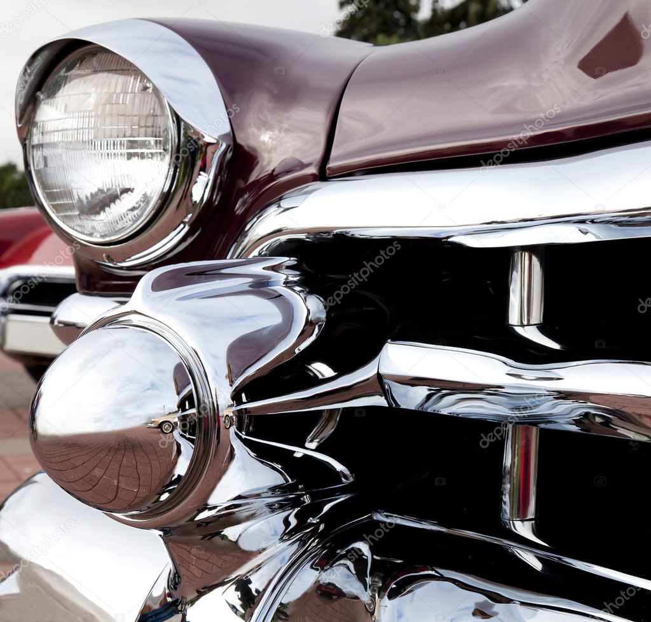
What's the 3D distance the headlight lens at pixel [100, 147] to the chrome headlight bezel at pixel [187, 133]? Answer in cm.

approx 9.2 centimeters

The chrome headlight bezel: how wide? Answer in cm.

About 20.4 centimeters, judging by the image.

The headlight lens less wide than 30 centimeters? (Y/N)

Y

